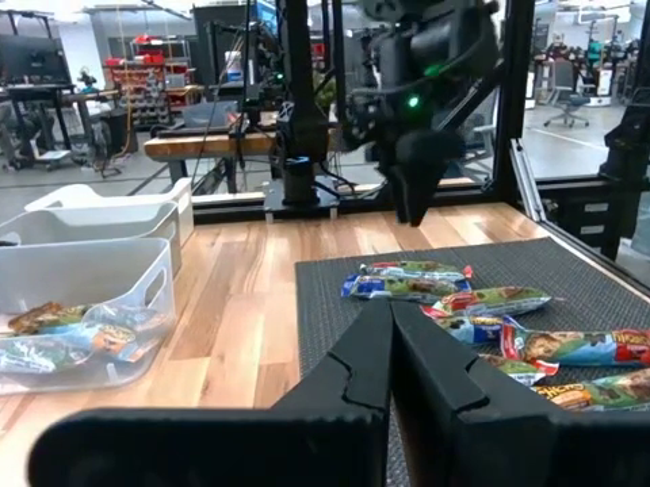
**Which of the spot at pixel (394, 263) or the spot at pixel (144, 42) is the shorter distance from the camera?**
spot at pixel (394, 263)

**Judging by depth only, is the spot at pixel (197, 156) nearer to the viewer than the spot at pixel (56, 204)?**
no

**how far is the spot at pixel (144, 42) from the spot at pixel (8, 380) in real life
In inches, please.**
168

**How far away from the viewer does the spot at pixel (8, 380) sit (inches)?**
15

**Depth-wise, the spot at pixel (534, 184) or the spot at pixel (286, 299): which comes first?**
spot at pixel (286, 299)

